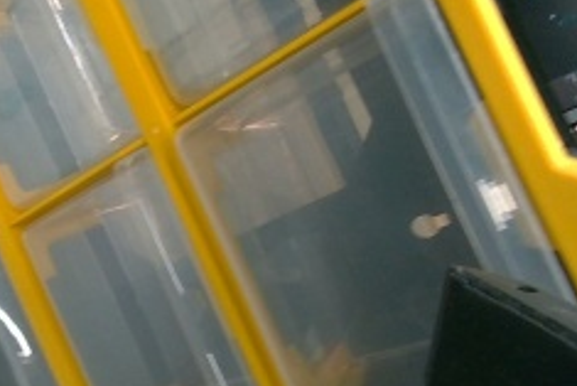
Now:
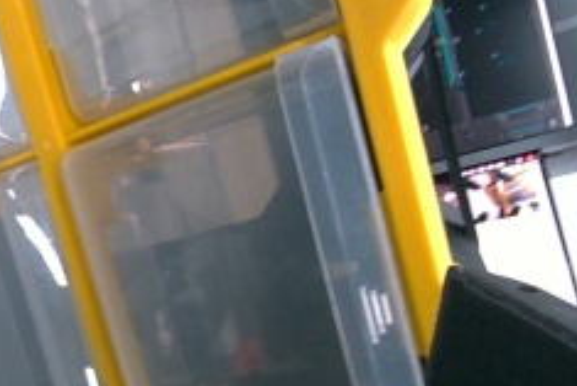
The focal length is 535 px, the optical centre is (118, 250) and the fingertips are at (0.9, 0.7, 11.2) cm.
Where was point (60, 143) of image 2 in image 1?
[167, 127]
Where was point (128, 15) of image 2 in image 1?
[200, 20]
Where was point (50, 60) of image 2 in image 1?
[148, 60]
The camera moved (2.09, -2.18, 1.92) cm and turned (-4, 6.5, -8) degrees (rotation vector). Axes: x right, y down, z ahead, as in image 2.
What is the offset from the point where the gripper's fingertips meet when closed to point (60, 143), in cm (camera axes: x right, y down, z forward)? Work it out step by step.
In image 1: (167, 127)
Lens distortion: small
With the camera's turn undone = (167, 127) rotated by (4, -6.5, 8) degrees = (126, 92)
Shift in x = 126 - 60 = 66 px
Pixels from centre = 126 - 118 = 8 px
Depth = (focal length × move right - pixels from centre × move ahead) / shift = (535 × 2.09 - 8 × 1.92) / 66 = (1118.15 - 15.36) / 66 = 1102.79 / 66 = 16.7 cm
Right of the camera = (x - centre x) × depth / focal length = (60 - 118) × 16.7 / 535 = -1.8 cm
Down from the camera = (y - centre y) × depth / focal length = (143 - 250) × 16.7 / 535 = -3.3 cm
From the fingertips = (right, down, depth) - fingertips = (-1.8, -3.3, 16.7) - (0.9, 0.7, 11.2) = (-2.7, -4.0, 5.5) cm
Between the fingers? no
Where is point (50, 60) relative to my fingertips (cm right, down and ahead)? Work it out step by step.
In image 1: (148, 60)
Lens distortion: small
With the camera's turn undone = (148, 60) rotated by (4, -6.5, 8) degrees = (117, 19)
Shift in x = 117 - 50 = 67 px
Pixels from centre = 117 - 118 = -1 px
Depth = (focal length × move right - pixels from centre × move ahead) / shift = (535 × 2.09 - (-1) × 1.92) / 67 = (1118.15 - (-1.92)) / 67 = 1120.07 / 67 = 16.7 cm
Right of the camera = (x - centre x) × depth / focal length = (50 - 118) × 16.7 / 535 = -2.1 cm
Down from the camera = (y - centre y) × depth / focal length = (60 - 250) × 16.7 / 535 = -5.9 cm
From the fingertips = (right, down, depth) - fingertips = (-2.1, -5.9, 16.7) - (0.9, 0.7, 11.2) = (-3.0, -6.6, 5.5) cm
Between the fingers? no
